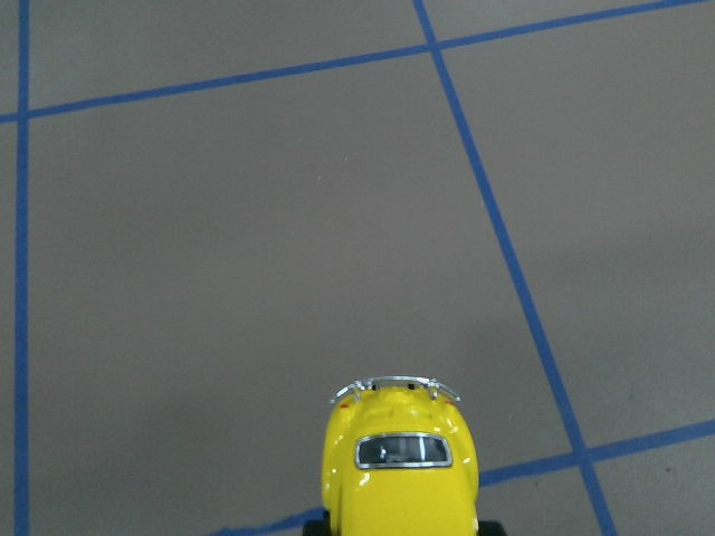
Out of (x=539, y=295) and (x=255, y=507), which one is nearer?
(x=255, y=507)

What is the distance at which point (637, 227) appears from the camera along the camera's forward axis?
1.448ft

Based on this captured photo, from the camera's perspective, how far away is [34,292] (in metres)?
0.421

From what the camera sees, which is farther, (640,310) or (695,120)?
(695,120)

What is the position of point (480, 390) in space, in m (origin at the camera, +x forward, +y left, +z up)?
(0.393, -0.094, -0.095)

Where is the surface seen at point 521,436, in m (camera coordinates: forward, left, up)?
(0.382, -0.121, -0.126)

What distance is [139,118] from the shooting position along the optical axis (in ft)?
1.575

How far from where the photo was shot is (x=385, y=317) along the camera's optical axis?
0.413m

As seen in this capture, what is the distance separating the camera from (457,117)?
18.92 inches

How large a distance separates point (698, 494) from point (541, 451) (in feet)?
0.373

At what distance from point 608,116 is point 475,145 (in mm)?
131

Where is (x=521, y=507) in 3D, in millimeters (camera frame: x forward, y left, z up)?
(365, -116, -171)

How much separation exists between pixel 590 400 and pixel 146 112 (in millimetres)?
457

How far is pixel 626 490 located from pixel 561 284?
15.8 centimetres

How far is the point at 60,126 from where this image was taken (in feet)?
1.565

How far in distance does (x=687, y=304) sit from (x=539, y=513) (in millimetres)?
208

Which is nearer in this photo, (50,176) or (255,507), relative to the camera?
(255,507)

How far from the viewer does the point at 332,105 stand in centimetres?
48.6

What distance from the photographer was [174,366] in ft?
1.312

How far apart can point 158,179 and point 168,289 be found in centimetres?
10.5

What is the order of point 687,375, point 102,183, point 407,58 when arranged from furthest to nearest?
point 407,58 > point 102,183 > point 687,375

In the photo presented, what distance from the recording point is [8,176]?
45.8 cm

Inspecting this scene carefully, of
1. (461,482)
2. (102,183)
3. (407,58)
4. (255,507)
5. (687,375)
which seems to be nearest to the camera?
(461,482)
